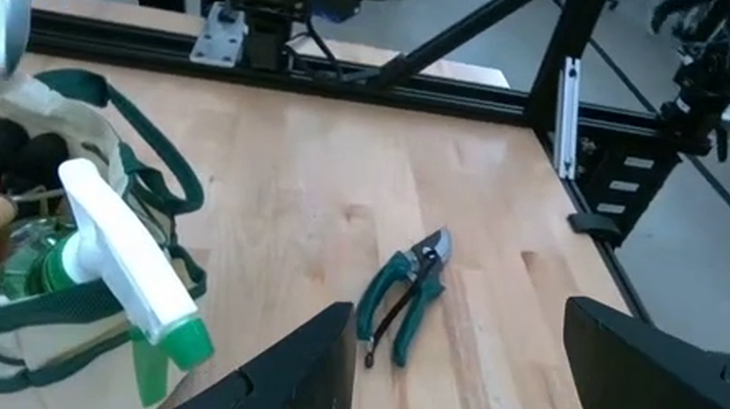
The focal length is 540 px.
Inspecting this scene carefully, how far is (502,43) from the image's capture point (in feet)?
10.687

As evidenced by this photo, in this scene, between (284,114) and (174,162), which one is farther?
(284,114)

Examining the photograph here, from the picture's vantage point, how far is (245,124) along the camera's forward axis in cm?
58.3

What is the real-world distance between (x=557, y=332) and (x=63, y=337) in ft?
1.152

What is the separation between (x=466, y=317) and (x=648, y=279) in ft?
5.675

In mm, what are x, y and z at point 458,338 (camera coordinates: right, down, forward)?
(72, 104, 403)

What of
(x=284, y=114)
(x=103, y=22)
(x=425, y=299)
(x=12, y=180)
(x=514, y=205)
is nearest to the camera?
(x=12, y=180)

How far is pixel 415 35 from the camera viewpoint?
3081 mm

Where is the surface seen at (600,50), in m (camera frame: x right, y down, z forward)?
(1.573, -1.030, 3.479)

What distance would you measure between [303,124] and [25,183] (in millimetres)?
328

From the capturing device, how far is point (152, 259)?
18.8 centimetres

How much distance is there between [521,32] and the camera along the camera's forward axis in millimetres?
3490

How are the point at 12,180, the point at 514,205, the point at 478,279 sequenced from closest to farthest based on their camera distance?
the point at 12,180 < the point at 478,279 < the point at 514,205

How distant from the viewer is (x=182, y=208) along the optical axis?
0.297 m

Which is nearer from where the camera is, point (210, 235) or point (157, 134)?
point (157, 134)

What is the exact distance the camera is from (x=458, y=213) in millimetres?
528

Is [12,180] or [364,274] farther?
[364,274]

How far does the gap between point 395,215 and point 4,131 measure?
0.306 m

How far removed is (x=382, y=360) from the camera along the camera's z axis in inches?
14.82

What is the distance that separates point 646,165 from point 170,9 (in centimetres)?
81.4

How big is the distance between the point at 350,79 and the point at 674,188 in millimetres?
2282

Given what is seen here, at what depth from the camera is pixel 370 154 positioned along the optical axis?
1.908ft

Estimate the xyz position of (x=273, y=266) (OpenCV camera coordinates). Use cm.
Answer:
(-7.2, 5.0, 43.1)
